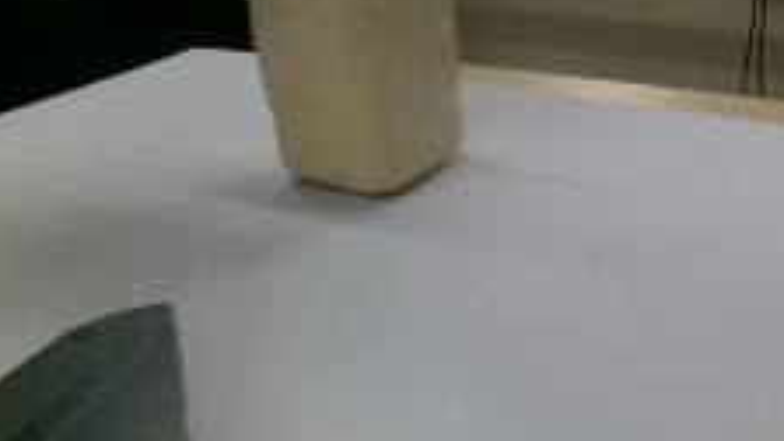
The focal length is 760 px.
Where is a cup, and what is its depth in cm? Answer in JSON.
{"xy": [355, 19], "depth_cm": 33.2}
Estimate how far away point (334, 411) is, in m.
0.25
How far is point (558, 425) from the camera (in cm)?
23.5
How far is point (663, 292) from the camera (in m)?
0.29
